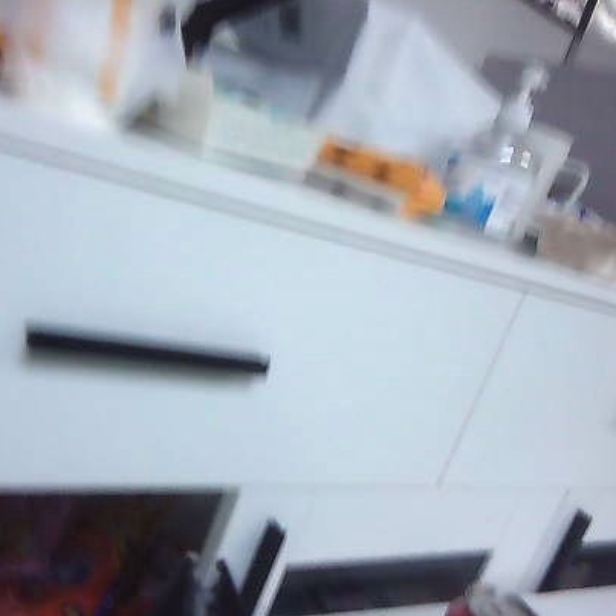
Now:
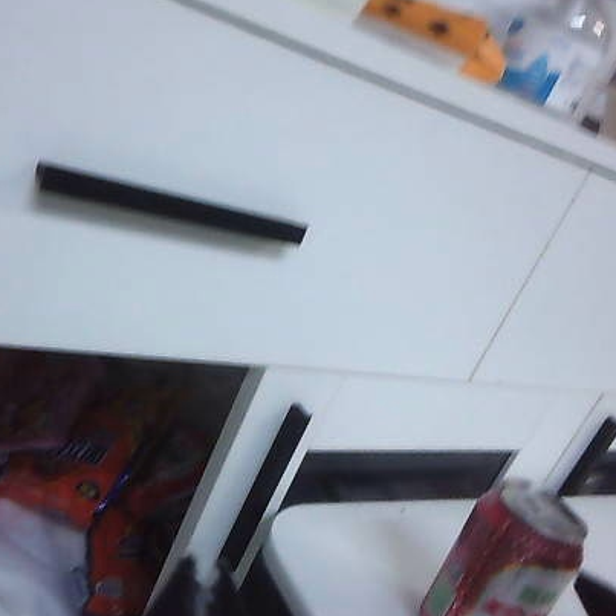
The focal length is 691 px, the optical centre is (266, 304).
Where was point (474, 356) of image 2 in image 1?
[440, 464]
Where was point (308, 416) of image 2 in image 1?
[282, 532]
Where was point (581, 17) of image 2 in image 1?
[510, 152]
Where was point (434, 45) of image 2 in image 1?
[379, 186]
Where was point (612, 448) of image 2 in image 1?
[586, 541]
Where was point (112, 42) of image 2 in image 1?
[92, 219]
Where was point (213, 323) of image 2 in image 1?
[190, 451]
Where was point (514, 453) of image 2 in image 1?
[489, 553]
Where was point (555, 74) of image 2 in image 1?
[490, 202]
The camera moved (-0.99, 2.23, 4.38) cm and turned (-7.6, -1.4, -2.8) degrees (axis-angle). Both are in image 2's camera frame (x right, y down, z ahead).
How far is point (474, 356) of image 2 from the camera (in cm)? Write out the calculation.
Match in image 1: (440, 464)
Lens distortion: small
Corrected for the turn = (440, 464) rotated by (7.6, 1.4, 2.8) degrees = (448, 379)
Parallax in x = 448 − 474 = -26 px
Pixels from centre = 448 − 266 = 182 px
Depth = (focal length × move right − pixels from centre × move ahead) ÷ parallax = (691 × (-0.99) − 182 × 4.38) ÷ (-26) = (-684.09 − 797.16) ÷ (-26) = -1481.25 ÷ (-26) = 57.0 cm
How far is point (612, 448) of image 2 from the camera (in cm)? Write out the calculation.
Match in image 1: (586, 541)
Lens distortion: small
Corrected for the turn = (586, 541) rotated by (7.6, 1.4, 2.8) degrees = (585, 460)
Parallax in x = 585 − 612 = -27 px
Pixels from centre = 585 − 266 = 319 px
Depth = (focal length × move right − pixels from centre × move ahead) ÷ parallax = (691 × (-0.99) − 319 × 4.38) ÷ (-27) = (-684.09 − 1397.22) ÷ (-27) = -2081.31 ÷ (-27) = 77.1 cm
